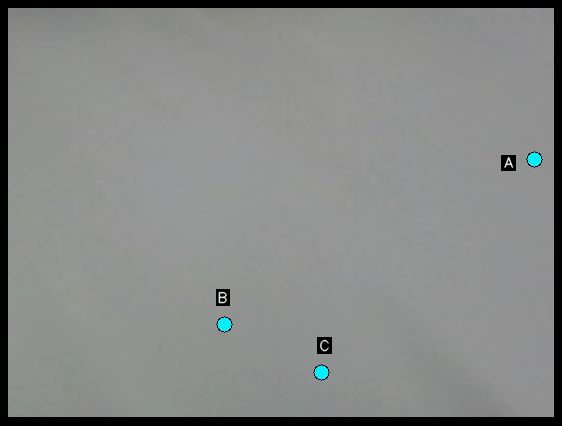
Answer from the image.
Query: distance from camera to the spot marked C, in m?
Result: About 0.184 m
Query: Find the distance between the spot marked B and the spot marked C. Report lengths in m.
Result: About 0.029 m
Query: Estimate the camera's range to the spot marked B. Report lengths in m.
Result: About 0.190 m
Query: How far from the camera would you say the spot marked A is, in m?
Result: About 0.262 m
